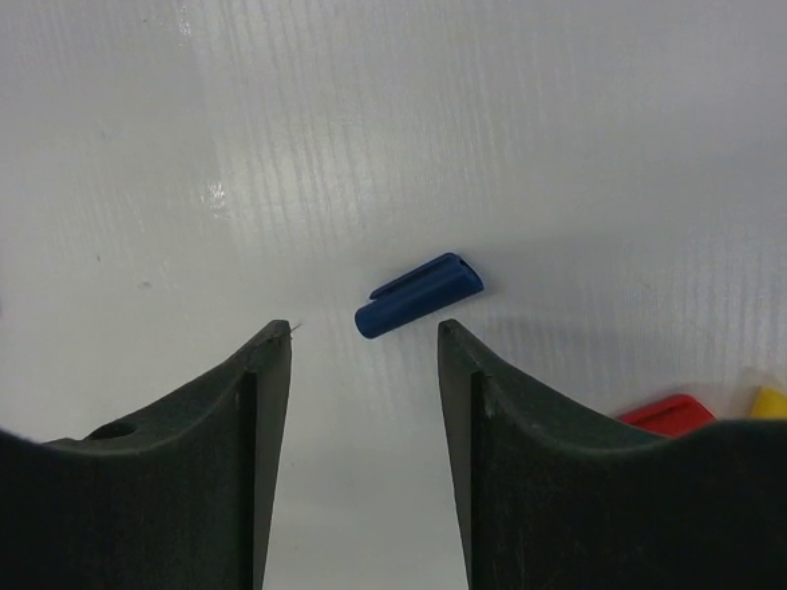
Q1. If the gripper's shell got scuffed by the yellow cap near (x=767, y=410), which side, right or left in the camera's view, would the scuff most likely be on?
A1. right

Q2. To widen the gap between the yellow cap near (x=767, y=410) and the blue cap near (x=441, y=282) by moving only the yellow cap near (x=767, y=410), should it be shoved left or right in the image?
A2. right

